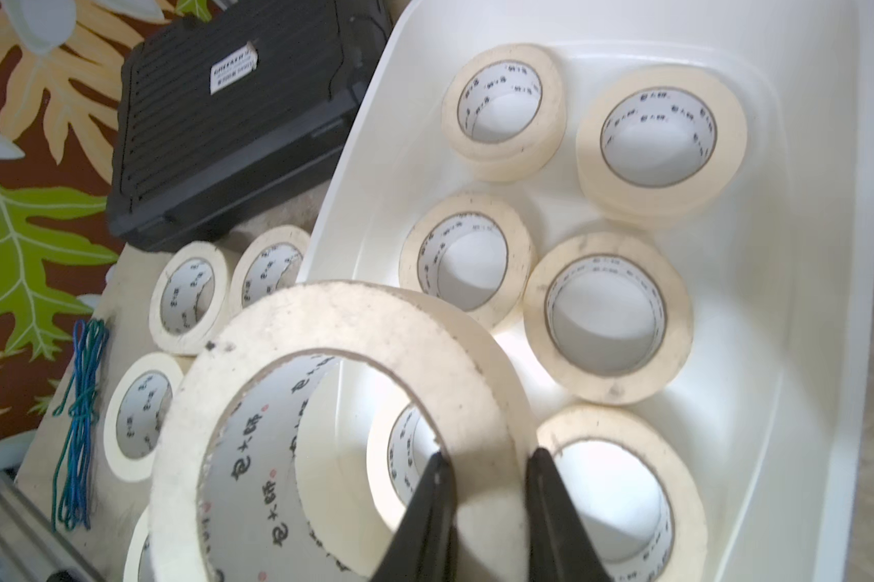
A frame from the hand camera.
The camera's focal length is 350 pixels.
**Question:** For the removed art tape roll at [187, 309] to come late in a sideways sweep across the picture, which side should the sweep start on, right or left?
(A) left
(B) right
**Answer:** B

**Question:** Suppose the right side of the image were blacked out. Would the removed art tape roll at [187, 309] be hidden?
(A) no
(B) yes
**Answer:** A

